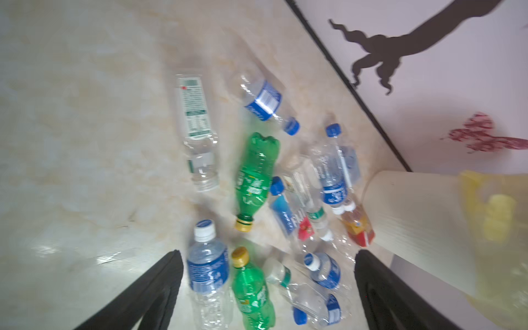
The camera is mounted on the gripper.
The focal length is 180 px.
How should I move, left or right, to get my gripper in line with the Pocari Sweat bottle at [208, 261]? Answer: Confirmed: left.
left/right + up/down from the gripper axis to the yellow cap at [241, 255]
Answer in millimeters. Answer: The gripper should go 43 millimeters left and 199 millimeters down.
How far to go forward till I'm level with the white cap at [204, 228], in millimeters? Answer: I'd say 146 millimeters.
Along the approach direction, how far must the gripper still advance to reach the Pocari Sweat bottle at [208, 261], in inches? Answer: Roughly 4.6 inches.
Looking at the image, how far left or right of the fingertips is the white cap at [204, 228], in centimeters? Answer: Something like 9.3 centimeters left.
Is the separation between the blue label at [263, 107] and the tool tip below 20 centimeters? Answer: no
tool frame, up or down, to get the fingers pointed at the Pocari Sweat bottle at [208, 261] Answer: It's down in the gripper's frame.
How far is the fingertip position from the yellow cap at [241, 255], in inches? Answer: Estimated at 10.1 inches.
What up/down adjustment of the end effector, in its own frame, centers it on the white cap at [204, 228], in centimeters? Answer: The gripper's vertical error to the white cap at [204, 228], expressed in its own frame, is 13.0 centimeters down.
